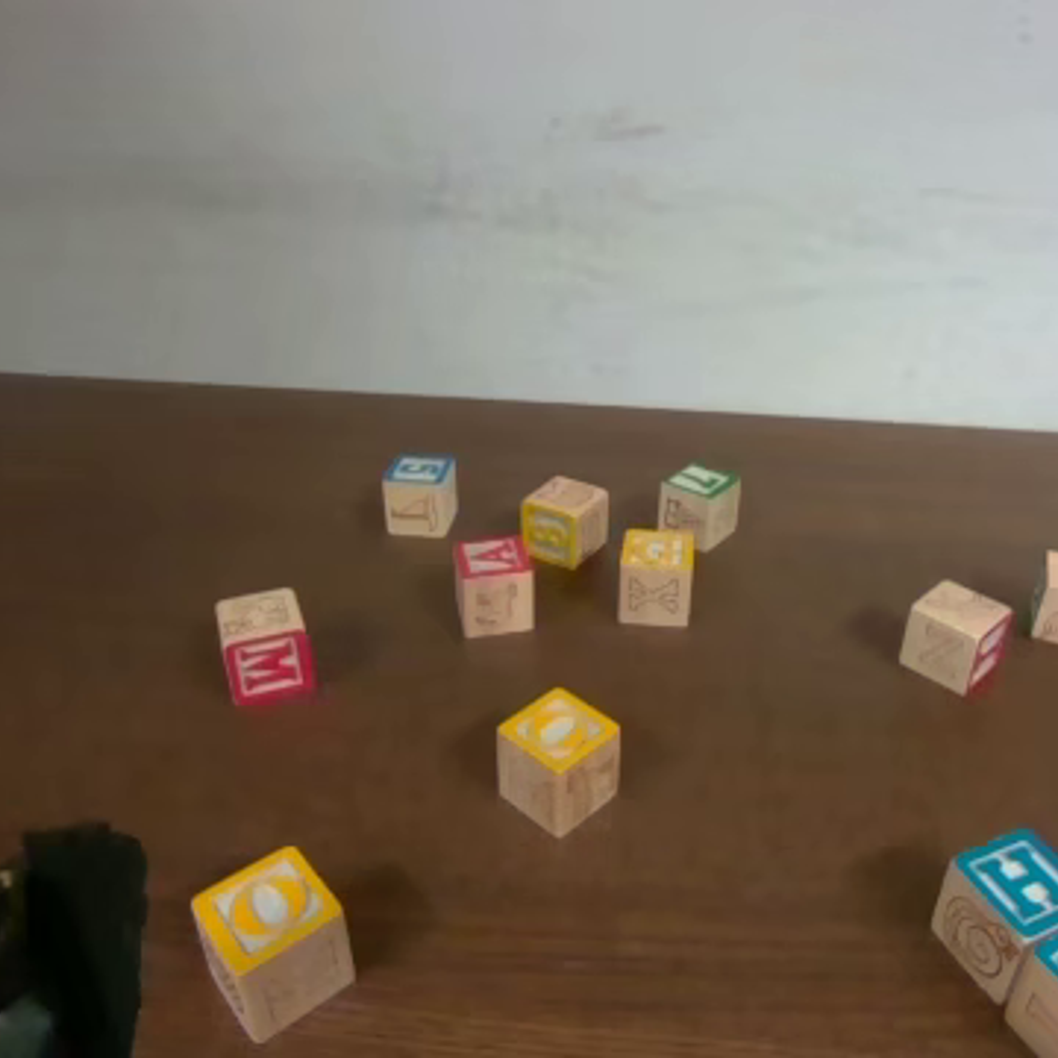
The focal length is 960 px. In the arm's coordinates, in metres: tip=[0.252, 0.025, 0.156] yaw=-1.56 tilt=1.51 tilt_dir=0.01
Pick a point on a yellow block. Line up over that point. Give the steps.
Yellow block: pixel (274, 938)
Spot straight below the gripper: below the image
Offset right in the image ~ -0.083 m
Offset up in the image ~ 0.099 m
Image right, in the arm's axes = (cos(yaw), sin(yaw)) = (cos(-1.56), sin(-1.56)) = (0.011, -1.000)
Image up, in the arm's axes = (-sin(yaw), cos(yaw)) = (1.000, 0.011)
Move = offset right * image right + offset up * image up = -0.083 * (0.011, -1.000) + 0.099 * (1.000, 0.011) = (0.098, 0.084) m
Goal = tip + move = (0.252, 0.025) + (0.098, 0.084) = (0.350, 0.109) m
Distance to move = sqrt(0.098**2 + 0.084**2) = 0.129 m
Lined up already (within 0.02 m)? 0.129 >= 0.02, so no
